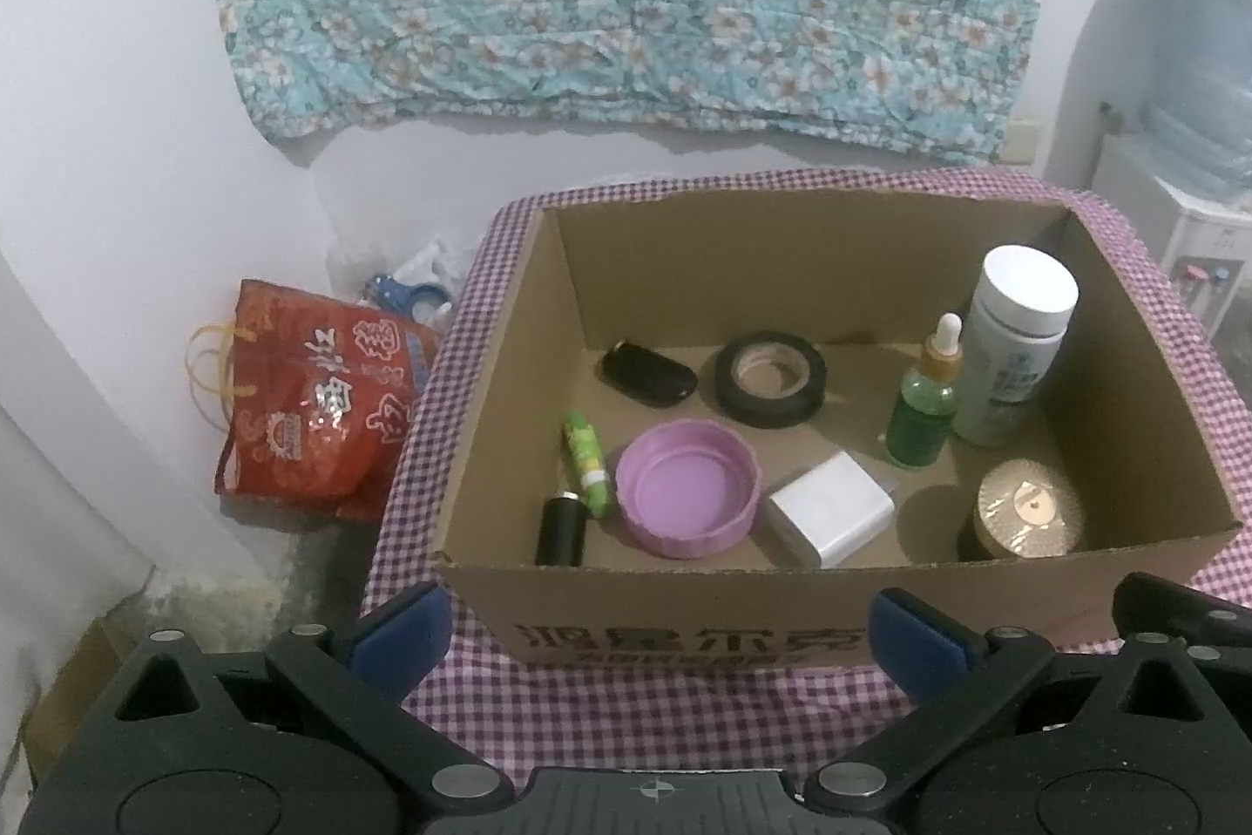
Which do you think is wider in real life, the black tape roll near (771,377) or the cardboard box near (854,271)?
The cardboard box
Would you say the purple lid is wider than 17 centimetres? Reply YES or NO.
NO
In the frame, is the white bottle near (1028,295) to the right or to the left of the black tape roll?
Right
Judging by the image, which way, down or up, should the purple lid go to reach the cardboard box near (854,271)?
Up
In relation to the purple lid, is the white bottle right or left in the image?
Right
